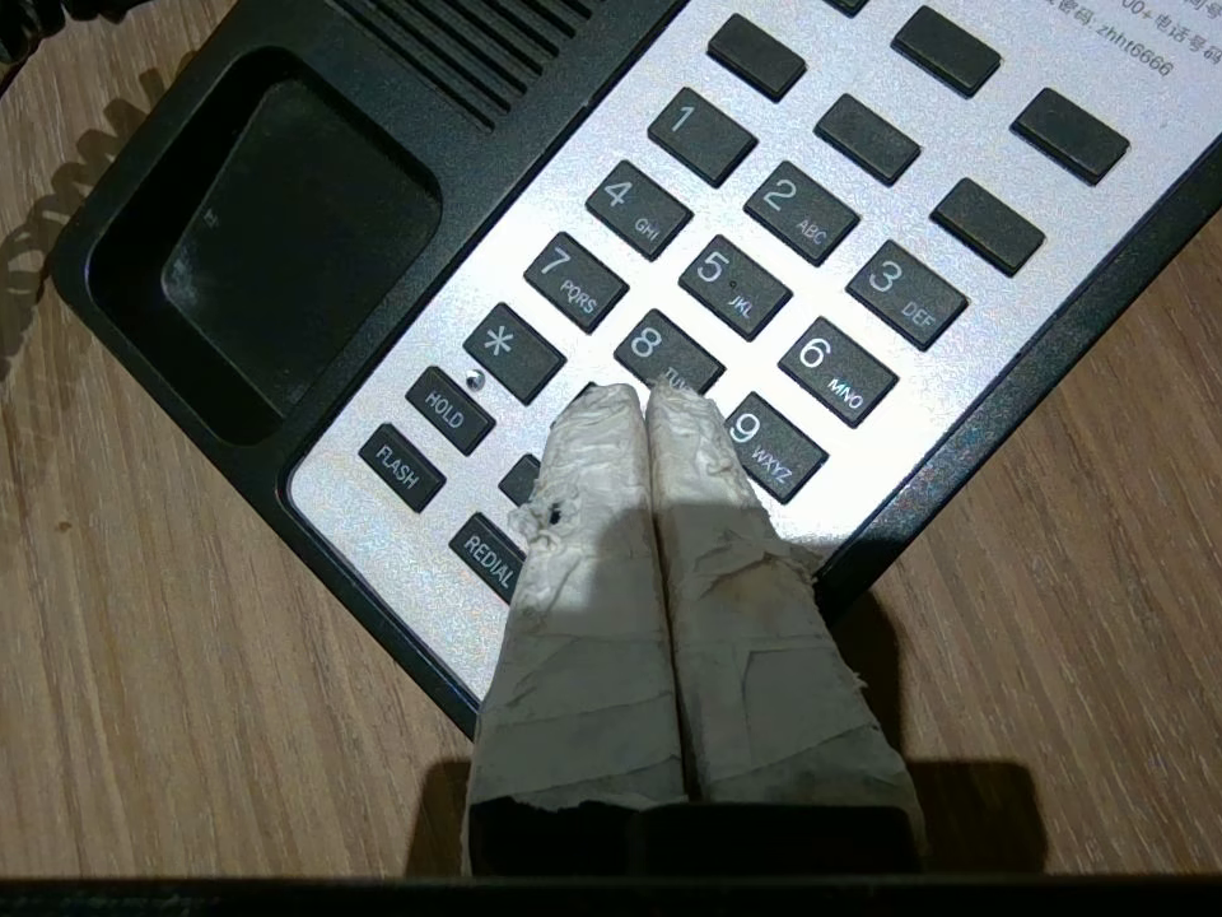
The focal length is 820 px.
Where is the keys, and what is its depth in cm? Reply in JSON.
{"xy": [733, 287], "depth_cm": 12.8}
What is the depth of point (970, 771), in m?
0.153
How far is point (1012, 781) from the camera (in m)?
0.152
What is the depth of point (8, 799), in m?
0.174
